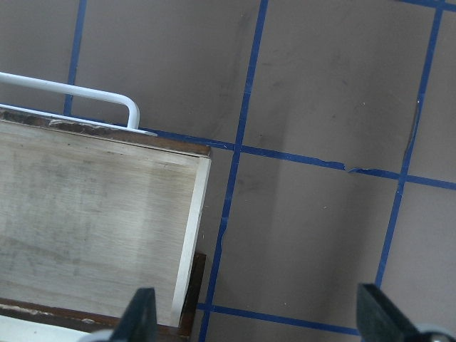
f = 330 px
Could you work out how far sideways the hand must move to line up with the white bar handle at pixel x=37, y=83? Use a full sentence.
Seen from the wrist camera, the white bar handle at pixel x=37, y=83 is offset from the fingertips by 7.5 inches to the left.
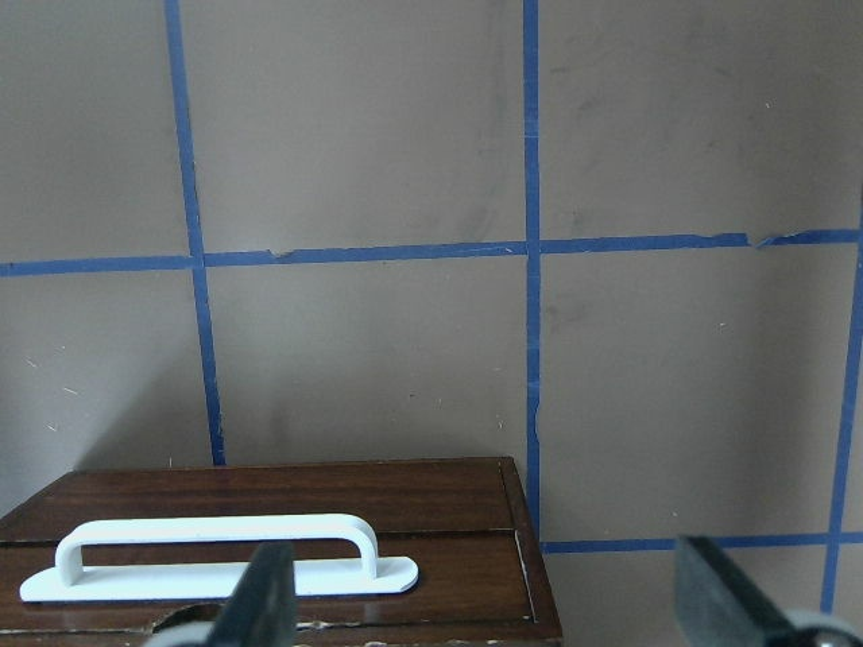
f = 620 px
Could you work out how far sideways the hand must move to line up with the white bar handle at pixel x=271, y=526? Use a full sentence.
Seen from the wrist camera, the white bar handle at pixel x=271, y=526 is offset from the fingertips by 3.9 inches to the left.
